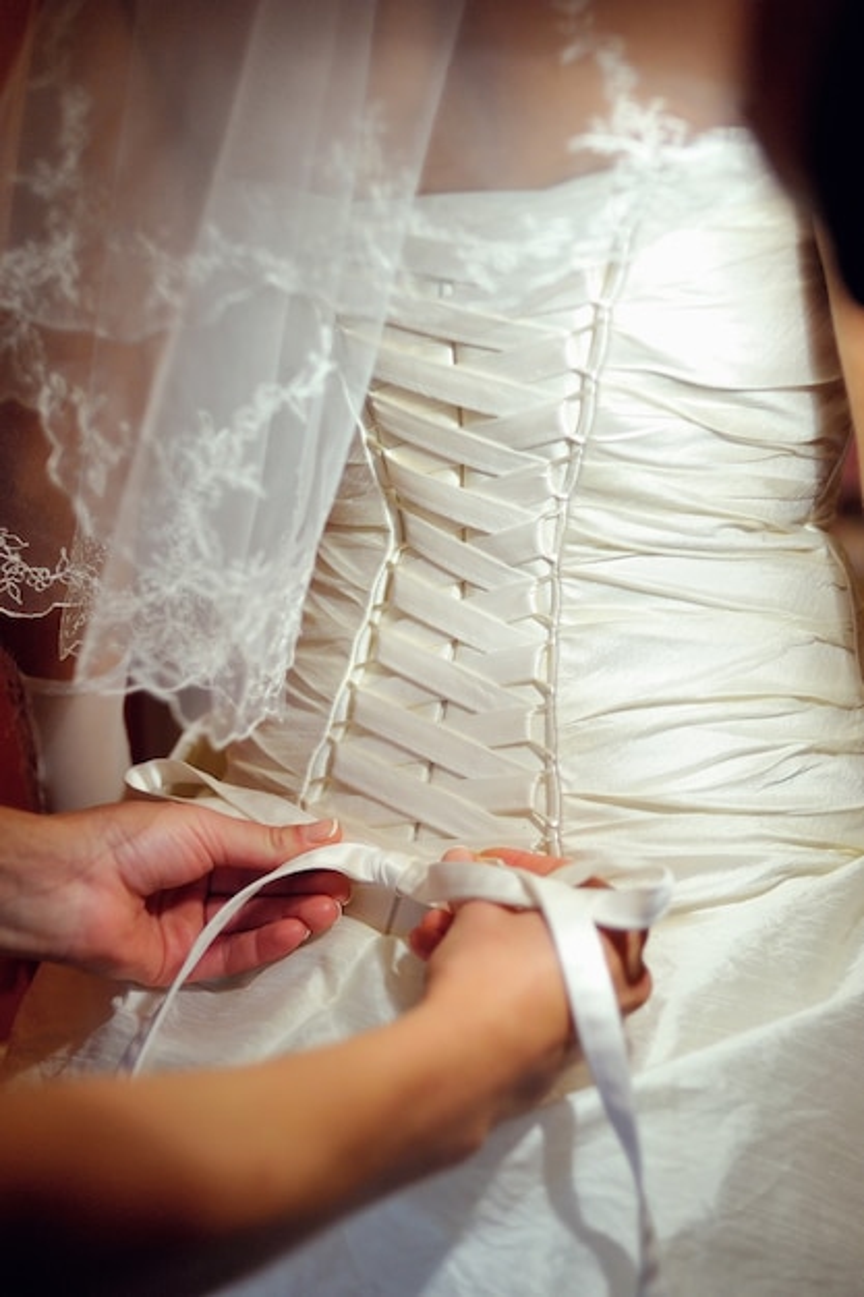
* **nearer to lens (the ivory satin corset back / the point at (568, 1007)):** The point at (568, 1007)
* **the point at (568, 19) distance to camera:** 31 in
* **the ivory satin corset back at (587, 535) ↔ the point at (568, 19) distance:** 9 in
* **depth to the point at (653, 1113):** 31 in
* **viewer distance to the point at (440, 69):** 31 in
